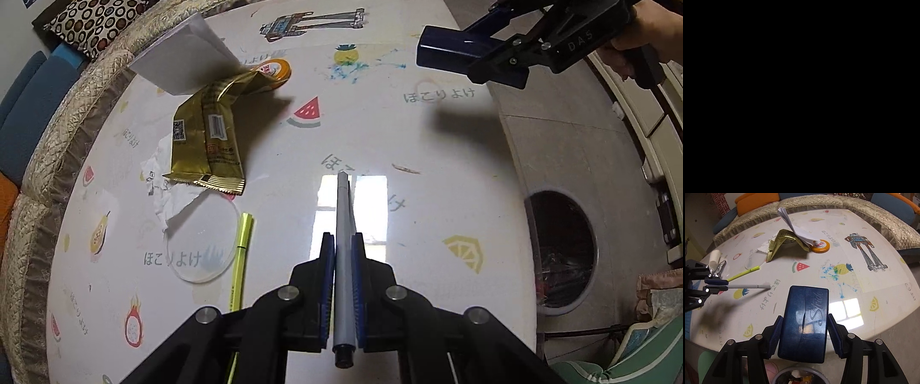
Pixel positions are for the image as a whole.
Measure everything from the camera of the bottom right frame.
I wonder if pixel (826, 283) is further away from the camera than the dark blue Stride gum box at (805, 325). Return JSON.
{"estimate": true}
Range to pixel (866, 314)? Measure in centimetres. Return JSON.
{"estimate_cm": 17.3}
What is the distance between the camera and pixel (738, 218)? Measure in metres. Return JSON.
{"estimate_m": 1.041}
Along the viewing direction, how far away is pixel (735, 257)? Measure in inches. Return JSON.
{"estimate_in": 13.8}
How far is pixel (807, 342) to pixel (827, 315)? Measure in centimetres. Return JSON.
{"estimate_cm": 3.7}
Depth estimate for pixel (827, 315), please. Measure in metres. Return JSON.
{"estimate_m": 0.107}
